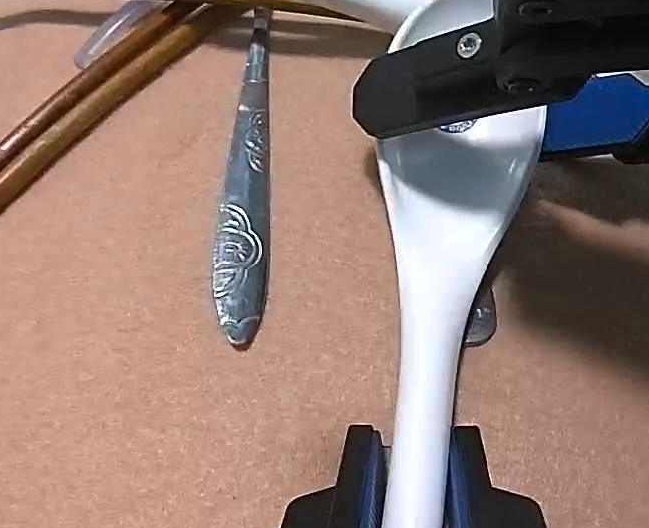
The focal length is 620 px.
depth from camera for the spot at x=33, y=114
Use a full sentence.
The spot at x=33, y=114 appears at a camera distance of 16.5 centimetres.

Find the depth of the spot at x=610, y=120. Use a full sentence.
The distance between the camera and the spot at x=610, y=120 comes out to 13.5 centimetres.

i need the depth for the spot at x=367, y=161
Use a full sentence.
The spot at x=367, y=161 appears at a camera distance of 17.2 centimetres.

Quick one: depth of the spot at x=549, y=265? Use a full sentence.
The distance from the camera to the spot at x=549, y=265 is 16.1 centimetres.

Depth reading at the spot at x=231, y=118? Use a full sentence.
The range from the camera to the spot at x=231, y=118 is 17.6 centimetres.

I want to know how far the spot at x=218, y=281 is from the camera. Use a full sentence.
By my estimate, the spot at x=218, y=281 is 15.1 centimetres from the camera.

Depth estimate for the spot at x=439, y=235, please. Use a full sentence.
The camera depth at the spot at x=439, y=235 is 14.3 centimetres.

